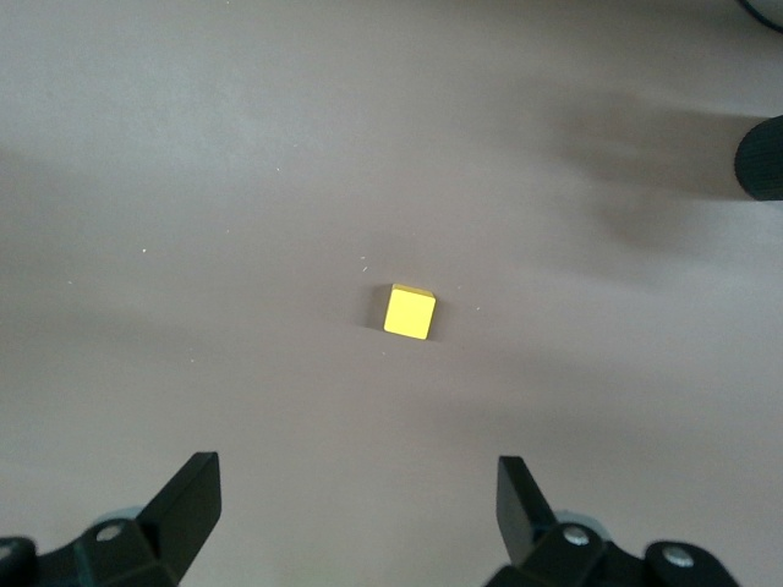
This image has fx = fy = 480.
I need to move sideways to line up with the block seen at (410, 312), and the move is 3 cm to the right.
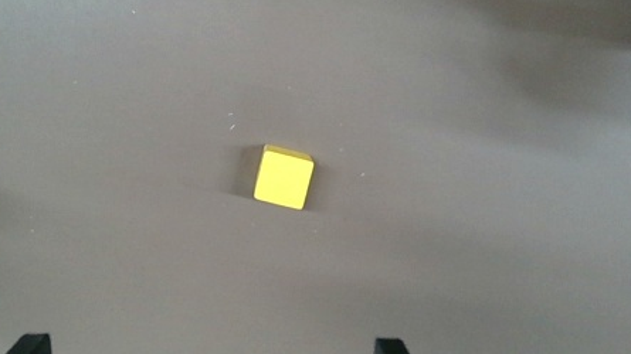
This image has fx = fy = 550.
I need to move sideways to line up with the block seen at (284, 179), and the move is 4 cm to the right.
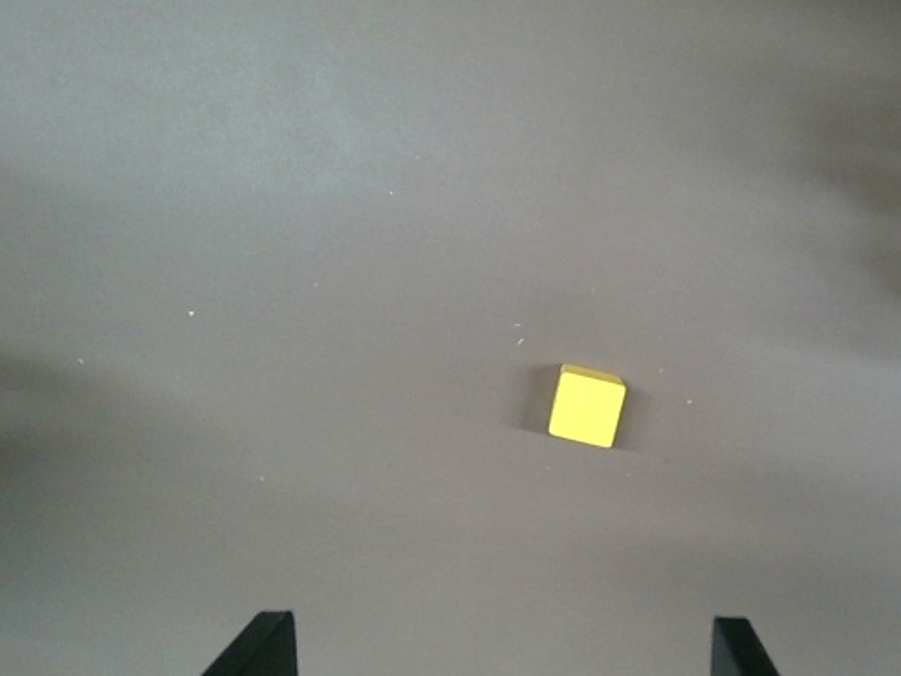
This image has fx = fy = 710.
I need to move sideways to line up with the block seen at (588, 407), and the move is 4 cm to the right.
